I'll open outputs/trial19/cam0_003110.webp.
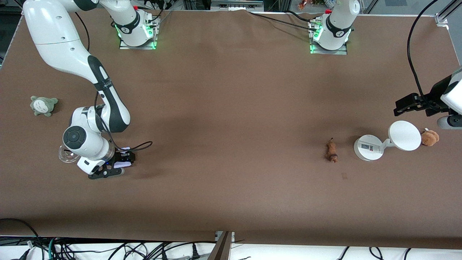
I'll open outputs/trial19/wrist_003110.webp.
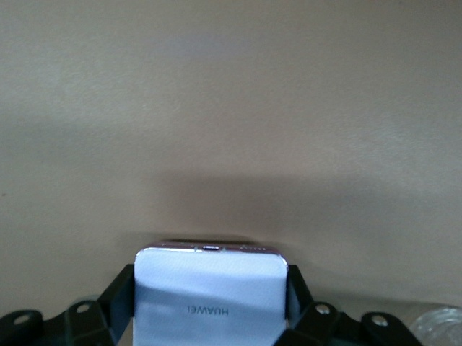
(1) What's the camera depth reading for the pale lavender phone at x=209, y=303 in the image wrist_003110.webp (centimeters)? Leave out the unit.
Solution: 13.6
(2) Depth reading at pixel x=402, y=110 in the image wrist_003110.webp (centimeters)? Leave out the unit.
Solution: 15.9
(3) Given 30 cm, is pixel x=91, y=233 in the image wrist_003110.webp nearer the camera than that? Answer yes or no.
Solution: yes
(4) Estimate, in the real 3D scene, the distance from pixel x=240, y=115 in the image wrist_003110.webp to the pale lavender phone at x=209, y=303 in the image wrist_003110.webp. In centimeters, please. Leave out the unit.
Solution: 10.0
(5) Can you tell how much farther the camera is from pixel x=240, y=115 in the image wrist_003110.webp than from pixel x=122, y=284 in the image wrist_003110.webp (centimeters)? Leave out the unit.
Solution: 2.6
